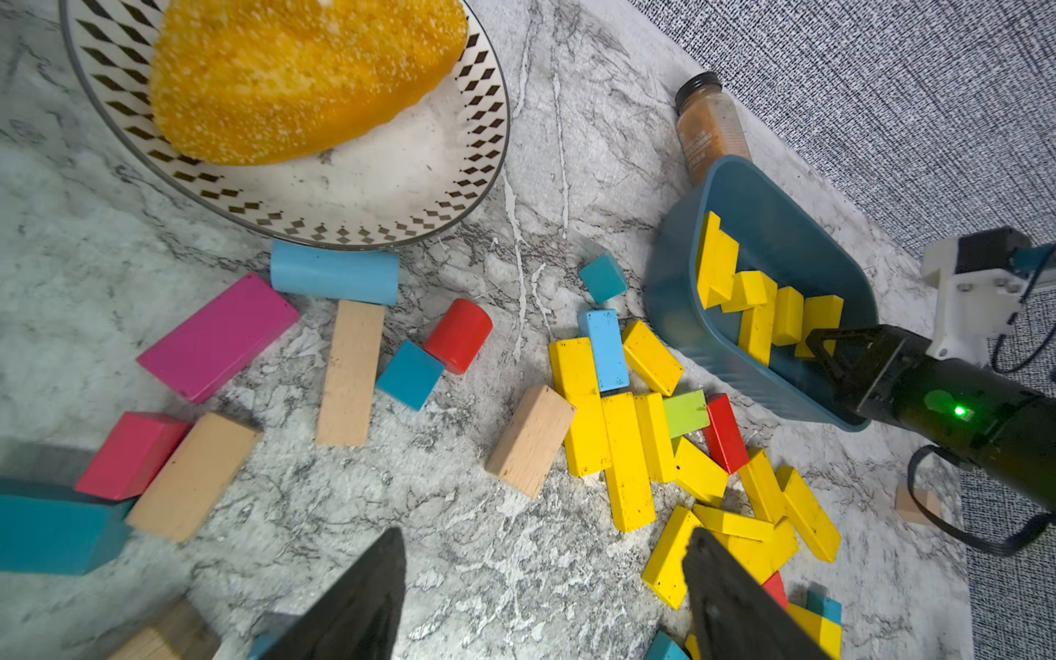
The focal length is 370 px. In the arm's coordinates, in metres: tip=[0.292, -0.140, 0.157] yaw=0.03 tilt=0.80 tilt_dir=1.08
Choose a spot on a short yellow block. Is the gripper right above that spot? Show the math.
Short yellow block: pixel (650, 358)
Going straight down, the gripper lands at: (429, 473)
Offset right in the picture ≈ 0.164 m
Offset up in the picture ≈ 0.073 m
Picture right, in the arm's axes = (cos(yaw), sin(yaw)) = (cos(0.03), sin(0.03)) = (1.000, 0.030)
Picture up, in the arm's axes = (-sin(yaw), cos(yaw)) = (-0.030, 1.000)
Move = offset right × picture right + offset up × picture up = 0.164 × (1.000, 0.030) + 0.073 × (-0.030, 1.000) = (0.162, 0.078) m
Target = tip + move = (0.292, -0.140) + (0.162, 0.078) = (0.454, -0.062) m
Distance to move = √(0.162² + 0.078²) = 0.180 m
Lined up (within 0.02 m)? 0.180 ≥ 0.02, so no
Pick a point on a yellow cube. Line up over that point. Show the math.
Yellow cube: pixel (790, 298)
Going straight down, the gripper lands at: (429, 473)
Offset right in the picture ≈ 0.326 m
Offset up in the picture ≈ 0.135 m
Picture right, in the arm's axes = (cos(yaw), sin(yaw)) = (cos(0.03), sin(0.03)) = (1.000, 0.030)
Picture up, in the arm's axes = (-sin(yaw), cos(yaw)) = (-0.030, 1.000)
Move = offset right × picture right + offset up × picture up = 0.326 × (1.000, 0.030) + 0.135 × (-0.030, 1.000) = (0.322, 0.145) m
Target = tip + move = (0.292, -0.140) + (0.322, 0.145) = (0.614, 0.005) m
Distance to move = √(0.322² + 0.145²) = 0.353 m
Lined up to begin with (within 0.02 m)? 0.353 ≥ 0.02, so no
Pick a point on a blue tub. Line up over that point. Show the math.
Blue tub: pixel (786, 248)
Going straight down, the gripper lands at: (429, 473)
Offset right in the picture ≈ 0.332 m
Offset up in the picture ≈ 0.185 m
Picture right, in the arm's axes = (cos(yaw), sin(yaw)) = (cos(0.03), sin(0.03)) = (1.000, 0.030)
Picture up, in the arm's axes = (-sin(yaw), cos(yaw)) = (-0.030, 1.000)
Move = offset right × picture right + offset up × picture up = 0.332 × (1.000, 0.030) + 0.185 × (-0.030, 1.000) = (0.326, 0.195) m
Target = tip + move = (0.292, -0.140) + (0.326, 0.195) = (0.618, 0.055) m
Distance to move = √(0.326² + 0.195²) = 0.380 m
Lined up to begin with (within 0.02 m)? 0.380 ≥ 0.02, so no
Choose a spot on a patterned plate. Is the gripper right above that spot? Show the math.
Patterned plate: pixel (383, 191)
Going straight down, the gripper lands at: (429, 473)
Offset right in the picture ≈ -0.038 m
Offset up in the picture ≈ 0.160 m
Picture right, in the arm's axes = (cos(yaw), sin(yaw)) = (cos(0.03), sin(0.03)) = (1.000, 0.030)
Picture up, in the arm's axes = (-sin(yaw), cos(yaw)) = (-0.030, 1.000)
Move = offset right × picture right + offset up × picture up = -0.038 × (1.000, 0.030) + 0.160 × (-0.030, 1.000) = (-0.043, 0.159) m
Target = tip + move = (0.292, -0.140) + (-0.043, 0.159) = (0.249, 0.019) m
Distance to move = √((-0.043)² + 0.159²) = 0.165 m
Lined up (within 0.02 m)? 0.165 ≥ 0.02, so no
